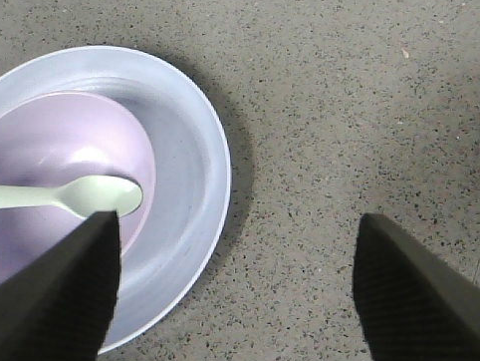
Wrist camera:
Query: What is the depth gap between the gripper fingertips and the mint-green spoon located at column 92, row 194, along the approach direction only? Answer in inches. Roughly is fine. Tell me briefly.
Result: 8 inches in the pointing direction.
Query: Say how far the tool tip is from the bowl located at column 58, row 138. Answer in inches. Roughly is fine. Tell me briefly.
Result: That's about 11 inches.
Query: Which side would I find the mint-green spoon located at column 92, row 194 on relative to my fingers, left or right? Tell me briefly.
Result: Hmm, left.
